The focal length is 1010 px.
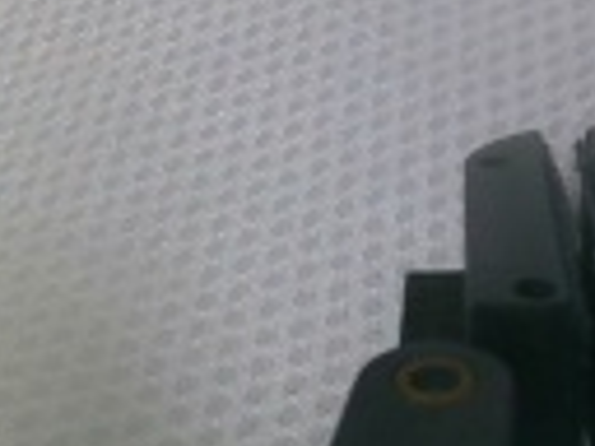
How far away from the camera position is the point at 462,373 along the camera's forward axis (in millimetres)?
71

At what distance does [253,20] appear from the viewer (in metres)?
0.154

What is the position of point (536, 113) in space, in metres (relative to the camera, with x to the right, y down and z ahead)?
(0.031, -0.014, 0.126)

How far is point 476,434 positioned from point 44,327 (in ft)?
0.245

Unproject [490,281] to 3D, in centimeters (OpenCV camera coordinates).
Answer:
(1.5, 0.5, 7.9)

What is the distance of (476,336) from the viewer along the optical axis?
7.7cm

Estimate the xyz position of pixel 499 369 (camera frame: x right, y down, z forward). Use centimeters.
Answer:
(1.4, 1.0, 7.1)

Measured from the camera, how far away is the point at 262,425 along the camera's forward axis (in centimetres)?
10.4

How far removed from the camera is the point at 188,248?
5.14 inches

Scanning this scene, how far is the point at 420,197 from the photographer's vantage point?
0.403 ft

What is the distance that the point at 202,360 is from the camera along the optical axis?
0.116 meters

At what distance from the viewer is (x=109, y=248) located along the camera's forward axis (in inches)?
5.29

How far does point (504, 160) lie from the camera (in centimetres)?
10.0
